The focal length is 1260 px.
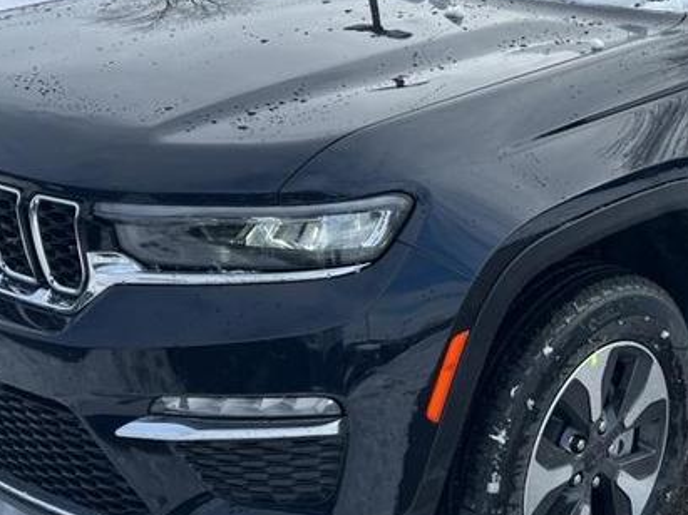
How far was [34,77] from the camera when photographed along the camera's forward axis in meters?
2.60

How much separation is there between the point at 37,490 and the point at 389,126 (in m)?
0.96

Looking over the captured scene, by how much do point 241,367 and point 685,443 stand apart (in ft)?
4.03

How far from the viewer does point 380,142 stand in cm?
219

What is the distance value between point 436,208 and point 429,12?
2.96 feet

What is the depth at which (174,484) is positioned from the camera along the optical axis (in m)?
2.24

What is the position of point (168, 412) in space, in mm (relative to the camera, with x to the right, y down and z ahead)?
(-294, 263, 2184)

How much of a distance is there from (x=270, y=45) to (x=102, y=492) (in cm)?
98

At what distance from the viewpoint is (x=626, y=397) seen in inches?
105

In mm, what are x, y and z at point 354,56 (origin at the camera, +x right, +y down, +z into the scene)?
(22, -411, 2584)

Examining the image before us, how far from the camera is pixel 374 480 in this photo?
2.22 metres

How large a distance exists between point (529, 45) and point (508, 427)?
0.82 meters

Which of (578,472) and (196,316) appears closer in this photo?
(196,316)

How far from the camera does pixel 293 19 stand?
2936mm

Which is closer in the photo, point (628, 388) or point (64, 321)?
point (64, 321)

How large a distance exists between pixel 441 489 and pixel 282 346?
1.48 feet

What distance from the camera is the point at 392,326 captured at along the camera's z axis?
7.01 feet

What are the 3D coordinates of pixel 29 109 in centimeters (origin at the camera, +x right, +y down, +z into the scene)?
(-58, -28, 243)

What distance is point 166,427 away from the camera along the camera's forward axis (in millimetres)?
2192

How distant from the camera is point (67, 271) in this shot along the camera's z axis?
227 cm
